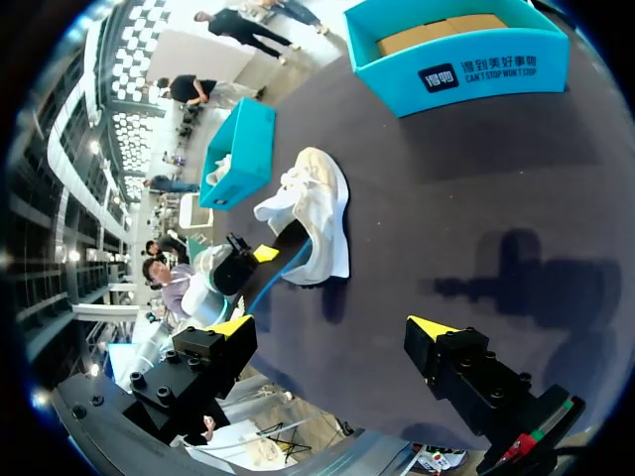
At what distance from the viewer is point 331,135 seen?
43.8 cm

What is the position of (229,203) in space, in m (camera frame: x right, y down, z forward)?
(-0.401, -0.158, 0.747)

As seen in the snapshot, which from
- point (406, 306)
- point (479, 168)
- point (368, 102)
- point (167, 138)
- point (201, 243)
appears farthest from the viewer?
point (167, 138)

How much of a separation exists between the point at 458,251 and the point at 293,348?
455 millimetres

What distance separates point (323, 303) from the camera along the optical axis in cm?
43.1

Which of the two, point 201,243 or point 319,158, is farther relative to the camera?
point 201,243

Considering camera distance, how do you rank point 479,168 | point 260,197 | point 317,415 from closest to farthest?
point 479,168 → point 260,197 → point 317,415

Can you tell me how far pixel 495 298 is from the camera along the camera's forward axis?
21.9 cm

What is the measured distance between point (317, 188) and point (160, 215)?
711.6 cm

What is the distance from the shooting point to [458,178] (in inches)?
10.31

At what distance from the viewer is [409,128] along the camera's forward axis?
0.32 meters

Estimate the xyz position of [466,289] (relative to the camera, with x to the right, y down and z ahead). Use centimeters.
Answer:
(19.6, 6.5, 25.1)

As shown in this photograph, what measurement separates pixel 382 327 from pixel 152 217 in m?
7.37

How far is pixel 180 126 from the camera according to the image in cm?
459.5

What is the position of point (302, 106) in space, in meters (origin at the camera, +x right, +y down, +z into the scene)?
(-0.087, -0.413, 0.526)

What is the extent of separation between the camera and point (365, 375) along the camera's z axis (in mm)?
351

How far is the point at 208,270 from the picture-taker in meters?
0.44

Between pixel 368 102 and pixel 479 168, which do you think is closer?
pixel 479 168

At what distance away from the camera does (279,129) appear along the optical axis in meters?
0.60

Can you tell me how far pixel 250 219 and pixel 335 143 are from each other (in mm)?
398

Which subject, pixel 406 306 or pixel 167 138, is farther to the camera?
pixel 167 138

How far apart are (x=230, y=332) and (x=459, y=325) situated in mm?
303

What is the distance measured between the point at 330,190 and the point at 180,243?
425.6 centimetres
